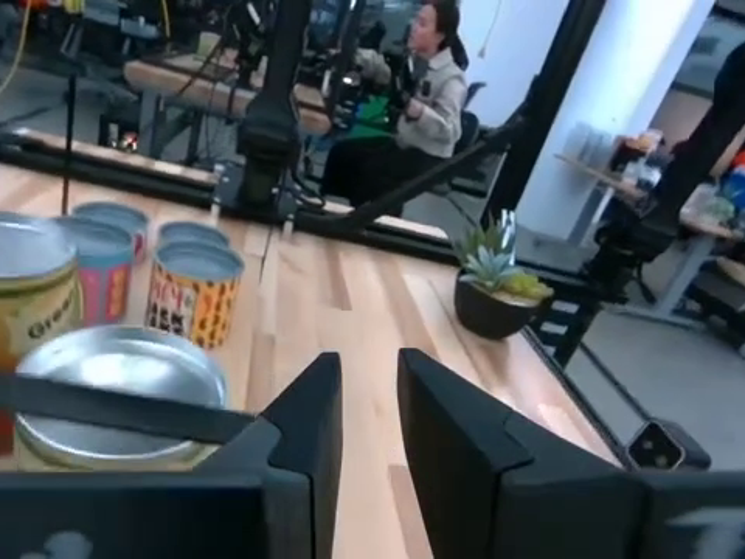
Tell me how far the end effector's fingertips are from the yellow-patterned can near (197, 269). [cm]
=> 26.2 cm
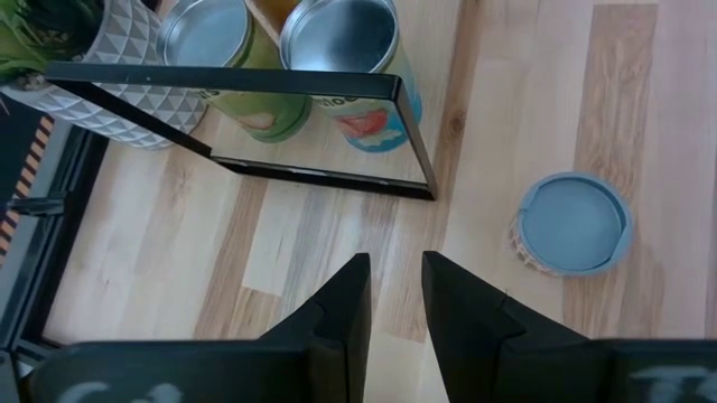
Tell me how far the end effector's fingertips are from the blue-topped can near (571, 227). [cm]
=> 17.2 cm
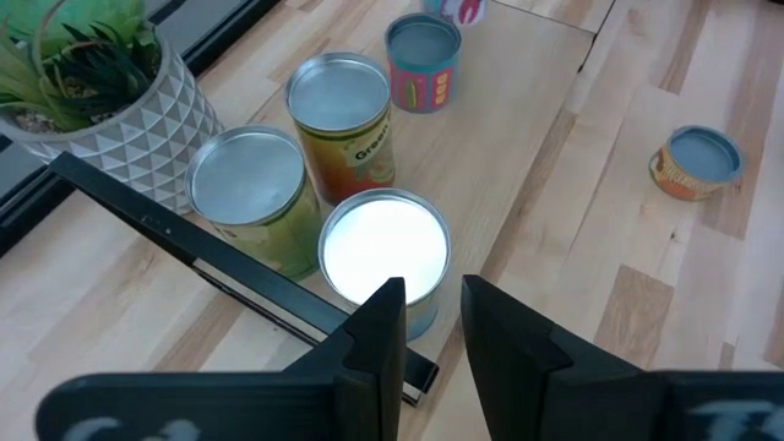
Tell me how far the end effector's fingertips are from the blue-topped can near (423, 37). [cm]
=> 29.7 cm
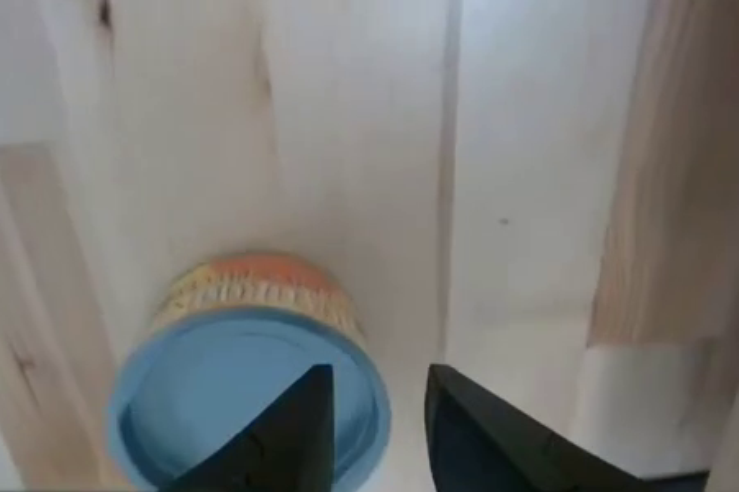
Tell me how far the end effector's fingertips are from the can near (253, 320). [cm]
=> 3.2 cm
